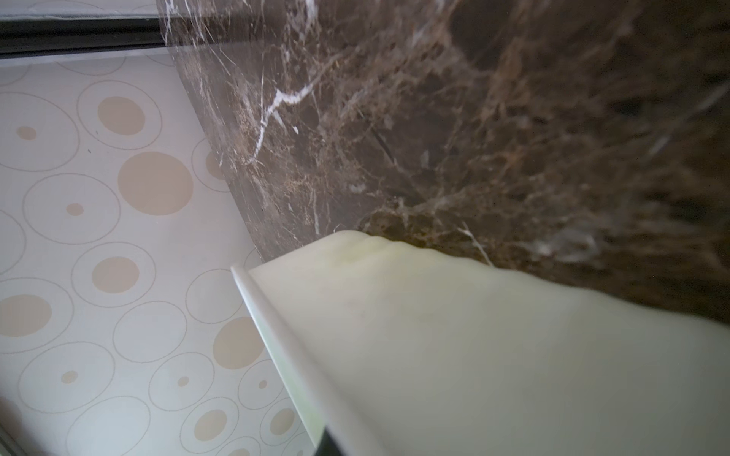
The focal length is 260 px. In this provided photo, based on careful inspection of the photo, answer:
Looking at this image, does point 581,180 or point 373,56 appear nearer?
point 581,180

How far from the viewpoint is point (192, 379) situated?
506 millimetres

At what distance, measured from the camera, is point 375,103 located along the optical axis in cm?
9.9

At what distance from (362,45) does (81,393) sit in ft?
2.130

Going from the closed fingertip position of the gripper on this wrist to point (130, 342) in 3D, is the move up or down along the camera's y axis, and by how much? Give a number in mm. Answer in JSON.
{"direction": "down", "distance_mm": 139}

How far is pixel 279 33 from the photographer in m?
0.132

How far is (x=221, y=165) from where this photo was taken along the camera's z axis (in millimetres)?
428

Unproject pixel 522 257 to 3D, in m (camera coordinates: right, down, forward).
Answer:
(0.048, 0.008, 0.076)

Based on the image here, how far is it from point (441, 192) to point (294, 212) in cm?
16.5

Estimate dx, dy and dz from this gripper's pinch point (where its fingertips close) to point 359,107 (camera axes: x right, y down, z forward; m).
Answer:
(-0.002, -0.097, 0.011)

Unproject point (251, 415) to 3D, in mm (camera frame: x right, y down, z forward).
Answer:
(-254, 397, 573)

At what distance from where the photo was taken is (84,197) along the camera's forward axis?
40.8cm

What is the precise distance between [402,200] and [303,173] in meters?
0.094

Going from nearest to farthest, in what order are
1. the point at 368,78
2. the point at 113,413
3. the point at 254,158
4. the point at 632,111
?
the point at 632,111 → the point at 368,78 → the point at 254,158 → the point at 113,413

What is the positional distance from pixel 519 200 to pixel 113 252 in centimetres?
59.2

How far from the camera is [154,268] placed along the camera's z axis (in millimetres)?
463

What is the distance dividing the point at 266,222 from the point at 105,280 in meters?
0.336

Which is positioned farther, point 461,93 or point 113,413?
point 113,413

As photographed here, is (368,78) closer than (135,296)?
Yes

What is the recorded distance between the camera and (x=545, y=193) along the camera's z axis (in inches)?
2.56

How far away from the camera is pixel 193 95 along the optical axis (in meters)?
0.376

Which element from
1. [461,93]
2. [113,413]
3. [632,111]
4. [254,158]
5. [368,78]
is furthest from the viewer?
[113,413]

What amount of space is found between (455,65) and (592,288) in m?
0.065

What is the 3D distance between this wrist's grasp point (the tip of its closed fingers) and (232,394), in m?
0.607

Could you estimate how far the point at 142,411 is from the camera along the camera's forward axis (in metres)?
0.464

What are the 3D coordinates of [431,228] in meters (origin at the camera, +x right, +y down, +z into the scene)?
(0.027, 0.001, 0.102)

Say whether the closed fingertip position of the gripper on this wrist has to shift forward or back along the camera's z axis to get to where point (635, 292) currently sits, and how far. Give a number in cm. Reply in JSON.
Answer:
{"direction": "back", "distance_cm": 3.7}
